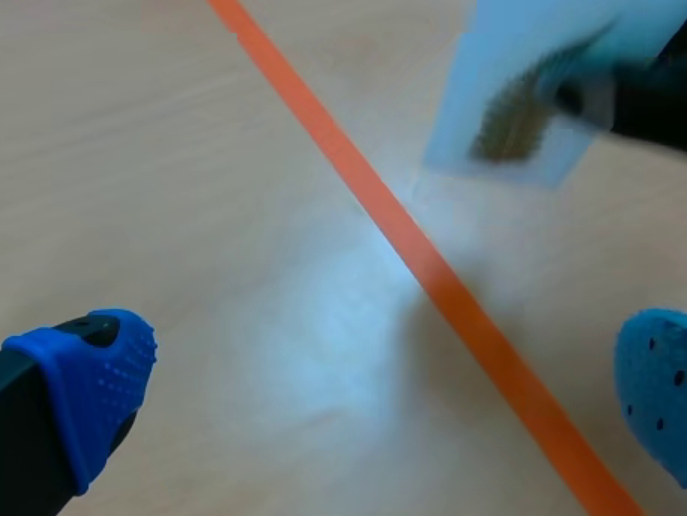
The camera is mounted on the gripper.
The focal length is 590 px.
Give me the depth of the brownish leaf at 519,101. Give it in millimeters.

Measured from the camera, the brownish leaf at 519,101 is 214 millimeters away.

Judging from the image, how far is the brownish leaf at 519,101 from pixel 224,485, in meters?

The actual distance between the brownish leaf at 519,101 and pixel 224,485 is close to 0.190 meters.

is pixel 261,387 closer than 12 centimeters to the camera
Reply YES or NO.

NO

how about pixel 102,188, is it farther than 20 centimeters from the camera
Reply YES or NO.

YES

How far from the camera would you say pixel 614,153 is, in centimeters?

In camera coordinates, pixel 614,153 has a depth of 34.5 centimeters.

